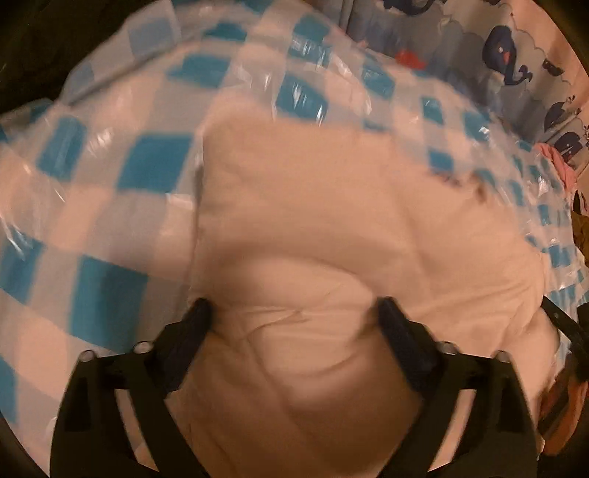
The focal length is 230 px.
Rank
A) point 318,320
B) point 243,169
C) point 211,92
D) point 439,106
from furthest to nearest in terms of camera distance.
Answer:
point 439,106 > point 211,92 > point 243,169 > point 318,320

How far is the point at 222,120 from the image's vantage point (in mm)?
166

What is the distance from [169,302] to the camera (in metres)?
0.12

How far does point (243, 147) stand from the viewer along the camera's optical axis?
13.4 cm

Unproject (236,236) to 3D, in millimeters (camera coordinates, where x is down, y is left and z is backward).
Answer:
(-2, 29, -118)

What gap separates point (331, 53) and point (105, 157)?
299mm

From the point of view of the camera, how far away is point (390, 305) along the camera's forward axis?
10.9 cm

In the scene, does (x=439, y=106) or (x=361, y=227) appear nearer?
(x=361, y=227)

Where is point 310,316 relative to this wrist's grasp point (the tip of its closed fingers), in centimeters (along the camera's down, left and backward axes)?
(0.2, -0.9, 2.2)

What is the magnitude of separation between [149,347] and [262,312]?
0.183ft

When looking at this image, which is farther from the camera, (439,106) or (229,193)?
(439,106)

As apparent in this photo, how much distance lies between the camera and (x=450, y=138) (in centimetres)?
27.1

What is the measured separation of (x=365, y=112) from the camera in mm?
244

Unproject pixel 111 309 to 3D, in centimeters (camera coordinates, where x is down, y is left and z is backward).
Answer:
(4.3, 11.4, -10.6)

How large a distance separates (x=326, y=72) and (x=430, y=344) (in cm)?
29.3

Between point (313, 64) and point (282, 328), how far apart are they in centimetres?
28.5

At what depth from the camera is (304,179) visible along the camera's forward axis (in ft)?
0.45

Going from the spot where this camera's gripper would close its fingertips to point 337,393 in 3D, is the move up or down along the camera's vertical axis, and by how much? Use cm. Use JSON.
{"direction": "down", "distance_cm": 4.2}

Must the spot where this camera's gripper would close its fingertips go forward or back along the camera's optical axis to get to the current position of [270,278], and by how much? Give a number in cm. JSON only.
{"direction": "back", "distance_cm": 2.1}

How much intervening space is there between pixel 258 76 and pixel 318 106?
0.07 metres

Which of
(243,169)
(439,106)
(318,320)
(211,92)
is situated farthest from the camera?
(439,106)

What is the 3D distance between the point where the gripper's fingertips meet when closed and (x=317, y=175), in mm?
79

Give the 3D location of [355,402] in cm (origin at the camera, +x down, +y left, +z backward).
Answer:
(8.2, -3.2, -9.2)

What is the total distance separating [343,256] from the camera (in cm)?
12.6

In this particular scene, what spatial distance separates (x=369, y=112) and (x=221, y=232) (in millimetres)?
246

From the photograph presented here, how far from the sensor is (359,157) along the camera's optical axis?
0.16 metres
